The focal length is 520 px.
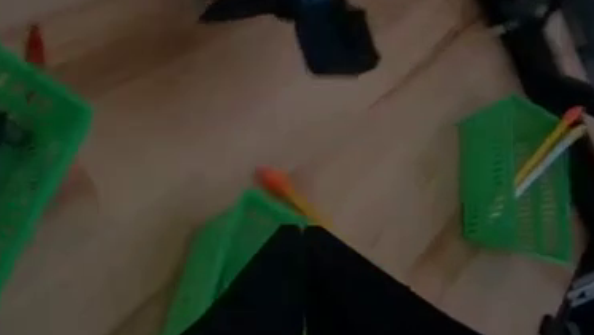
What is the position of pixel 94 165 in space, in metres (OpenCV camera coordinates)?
(-0.116, -0.001, 0.286)

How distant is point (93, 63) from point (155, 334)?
16.3 cm

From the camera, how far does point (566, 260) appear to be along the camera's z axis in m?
0.521

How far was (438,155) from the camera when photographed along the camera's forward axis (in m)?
0.507

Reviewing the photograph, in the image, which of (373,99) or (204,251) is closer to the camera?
(204,251)

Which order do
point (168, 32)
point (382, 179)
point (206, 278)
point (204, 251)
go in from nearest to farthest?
1. point (206, 278)
2. point (204, 251)
3. point (168, 32)
4. point (382, 179)

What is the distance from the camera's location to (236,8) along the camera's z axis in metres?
0.313

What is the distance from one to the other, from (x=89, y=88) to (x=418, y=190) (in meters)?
0.303

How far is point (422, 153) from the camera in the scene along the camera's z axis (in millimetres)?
492

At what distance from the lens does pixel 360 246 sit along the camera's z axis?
418 millimetres

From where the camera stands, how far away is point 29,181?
9.03 inches

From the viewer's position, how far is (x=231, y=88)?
1.174 feet

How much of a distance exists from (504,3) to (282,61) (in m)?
0.348

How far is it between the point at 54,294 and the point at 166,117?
0.404 ft

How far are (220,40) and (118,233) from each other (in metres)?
0.152

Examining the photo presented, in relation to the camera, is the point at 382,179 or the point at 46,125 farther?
the point at 382,179

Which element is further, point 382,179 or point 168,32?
point 382,179

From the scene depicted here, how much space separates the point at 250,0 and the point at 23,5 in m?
0.128

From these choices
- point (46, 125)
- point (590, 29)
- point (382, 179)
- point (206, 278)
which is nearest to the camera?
point (46, 125)

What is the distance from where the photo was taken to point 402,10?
50.7 cm

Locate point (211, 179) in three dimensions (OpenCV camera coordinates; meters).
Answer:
(-0.057, 0.008, 0.336)

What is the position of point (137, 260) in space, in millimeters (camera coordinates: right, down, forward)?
(-93, 54, 295)

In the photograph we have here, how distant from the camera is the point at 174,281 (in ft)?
1.011
